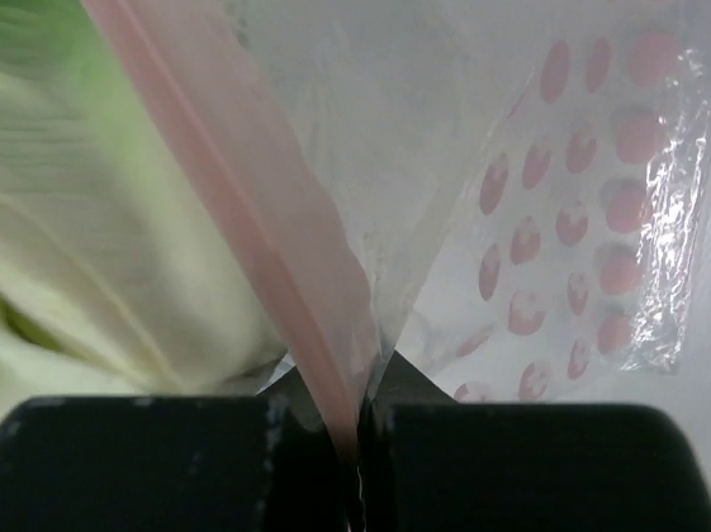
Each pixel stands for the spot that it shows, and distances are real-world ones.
(1) What's the distance between the spot at column 472, row 369 and the spot at column 539, row 104?
Solution: 19.0 cm
(2) What's the distance between the spot at column 577, row 6 and the spot at column 627, row 317?
Solution: 19.9 cm
(3) What's the distance between the spot at column 480, row 172 and the spot at column 423, row 50?
Solution: 8.4 cm
(4) I'd like to know which is nearer the camera: the spot at column 472, row 369 or the spot at column 423, row 50.
Solution: the spot at column 423, row 50
(5) Find the depth of the spot at column 627, row 317.
Solution: 32.9 cm
